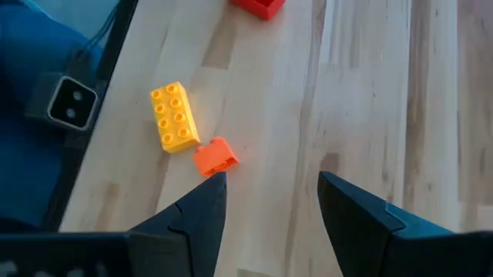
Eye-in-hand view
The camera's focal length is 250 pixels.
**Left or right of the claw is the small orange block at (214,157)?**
I'd say left.

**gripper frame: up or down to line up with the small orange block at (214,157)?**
The gripper should go down.

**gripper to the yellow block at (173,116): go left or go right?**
For the yellow block at (173,116), it's left.

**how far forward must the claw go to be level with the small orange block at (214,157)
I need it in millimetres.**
Roughly 101 millimetres.

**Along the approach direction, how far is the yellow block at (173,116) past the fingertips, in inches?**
Something like 5.4 inches.

